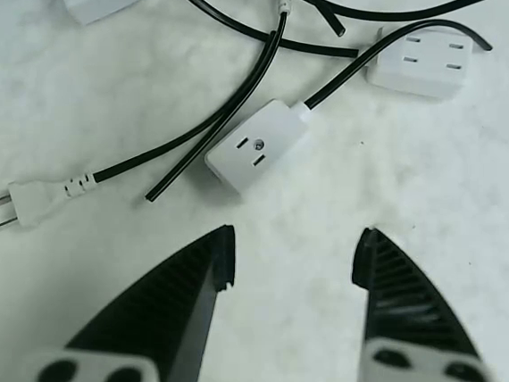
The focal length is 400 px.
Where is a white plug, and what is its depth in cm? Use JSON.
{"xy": [426, 63], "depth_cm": 20.6}
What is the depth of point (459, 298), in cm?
20.0
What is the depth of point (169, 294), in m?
0.099
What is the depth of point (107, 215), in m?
0.205
